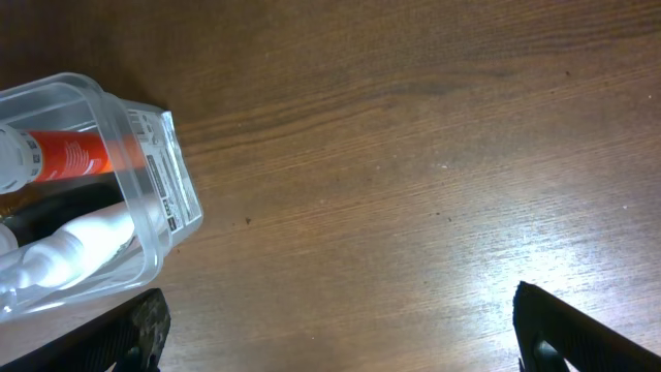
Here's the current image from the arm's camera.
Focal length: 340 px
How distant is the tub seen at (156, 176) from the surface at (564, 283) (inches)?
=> 13.5
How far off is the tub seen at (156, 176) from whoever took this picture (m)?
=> 0.233
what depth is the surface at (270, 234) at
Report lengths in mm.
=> 299
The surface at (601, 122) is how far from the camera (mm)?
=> 267
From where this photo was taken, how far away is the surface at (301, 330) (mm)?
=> 312
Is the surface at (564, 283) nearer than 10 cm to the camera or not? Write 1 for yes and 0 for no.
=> 0
